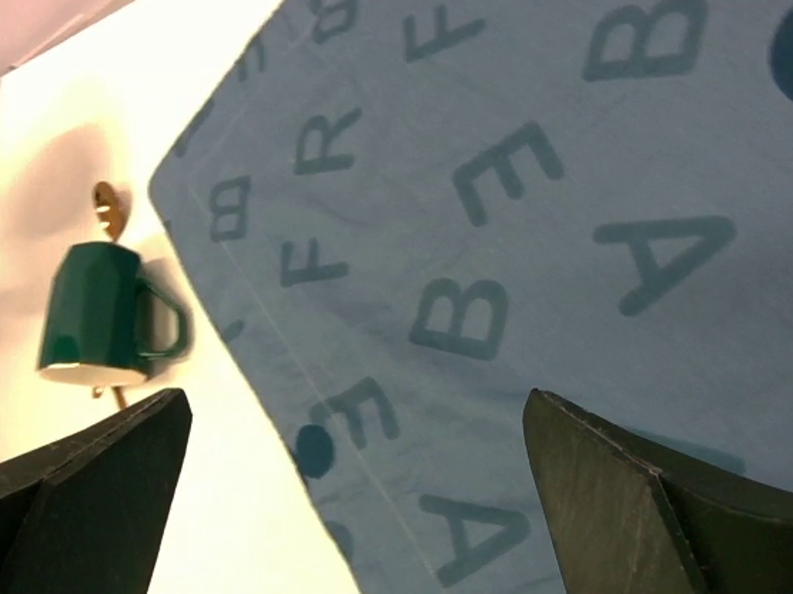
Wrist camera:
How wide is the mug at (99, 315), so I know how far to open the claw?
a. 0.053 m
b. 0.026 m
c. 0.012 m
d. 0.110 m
d
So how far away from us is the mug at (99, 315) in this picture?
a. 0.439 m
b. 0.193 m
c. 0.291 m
a
